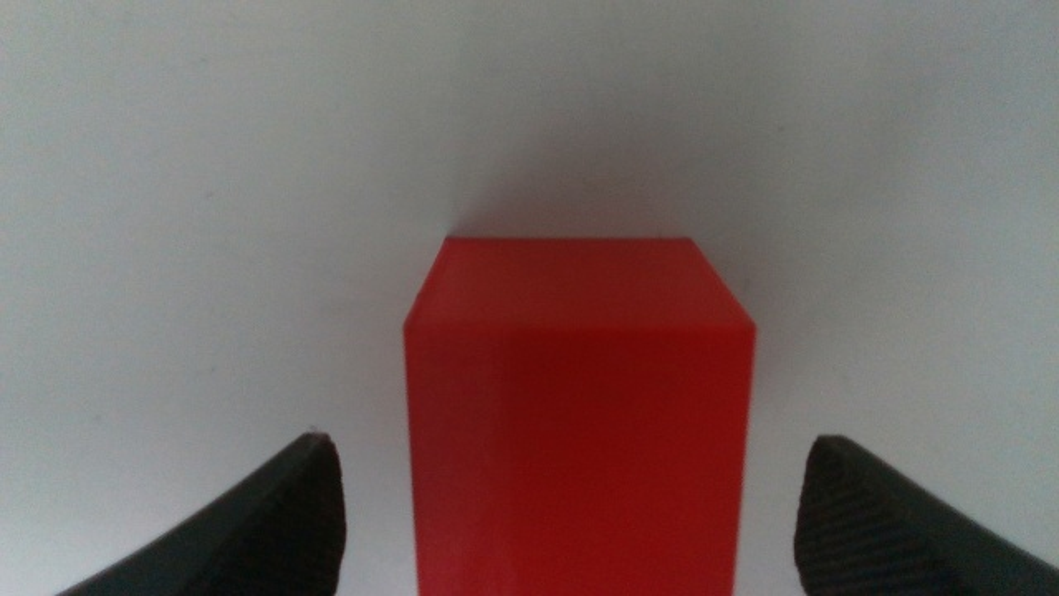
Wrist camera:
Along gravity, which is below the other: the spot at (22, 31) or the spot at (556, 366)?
spot at (22, 31)
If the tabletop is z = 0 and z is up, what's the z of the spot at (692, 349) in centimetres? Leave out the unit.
4.8
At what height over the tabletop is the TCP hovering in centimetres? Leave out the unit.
4.8
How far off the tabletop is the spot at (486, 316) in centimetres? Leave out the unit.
4.4
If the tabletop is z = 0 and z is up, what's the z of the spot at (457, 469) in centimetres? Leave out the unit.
5.0
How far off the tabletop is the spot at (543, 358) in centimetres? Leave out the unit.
4.9
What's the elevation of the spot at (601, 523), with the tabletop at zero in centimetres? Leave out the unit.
5.1
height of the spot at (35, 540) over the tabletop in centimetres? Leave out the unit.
0.0
